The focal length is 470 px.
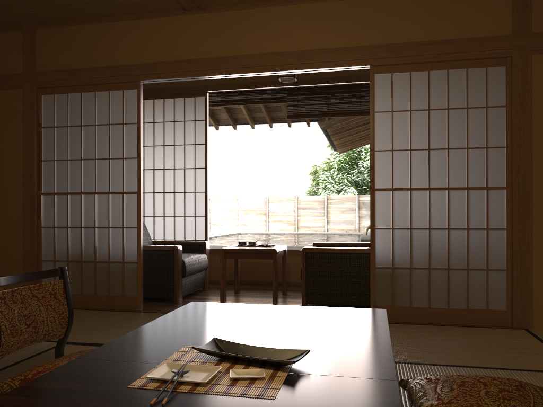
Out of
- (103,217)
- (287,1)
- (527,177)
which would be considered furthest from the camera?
(103,217)

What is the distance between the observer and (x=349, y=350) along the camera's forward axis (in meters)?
1.58

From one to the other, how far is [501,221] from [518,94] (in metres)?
3.72

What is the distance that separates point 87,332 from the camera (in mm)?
3247

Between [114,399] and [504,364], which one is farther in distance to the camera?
[504,364]

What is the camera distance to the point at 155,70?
3902mm

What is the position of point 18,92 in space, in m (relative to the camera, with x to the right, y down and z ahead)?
(-2.26, -1.07, 4.19)

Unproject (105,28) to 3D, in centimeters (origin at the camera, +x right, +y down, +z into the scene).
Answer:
(-142, -158, 402)

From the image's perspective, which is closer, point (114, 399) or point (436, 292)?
point (114, 399)

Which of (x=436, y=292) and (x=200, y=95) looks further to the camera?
(x=436, y=292)

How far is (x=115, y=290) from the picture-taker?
684 centimetres

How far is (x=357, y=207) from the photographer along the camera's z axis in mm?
11198

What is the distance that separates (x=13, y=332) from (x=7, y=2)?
291cm

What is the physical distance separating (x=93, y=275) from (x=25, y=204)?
3111 mm

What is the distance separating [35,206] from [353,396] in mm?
3778

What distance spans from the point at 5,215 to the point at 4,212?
0.11 feet

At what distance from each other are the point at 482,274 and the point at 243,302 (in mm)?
3903

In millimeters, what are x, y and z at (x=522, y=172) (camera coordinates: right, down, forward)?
(1776, -286, 3326)

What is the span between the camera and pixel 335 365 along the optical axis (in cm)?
143

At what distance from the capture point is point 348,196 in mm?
11274

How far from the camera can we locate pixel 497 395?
1.69 meters

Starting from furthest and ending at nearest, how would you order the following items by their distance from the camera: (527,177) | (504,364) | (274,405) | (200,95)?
1. (200,95)
2. (527,177)
3. (504,364)
4. (274,405)

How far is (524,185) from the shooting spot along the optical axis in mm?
3323
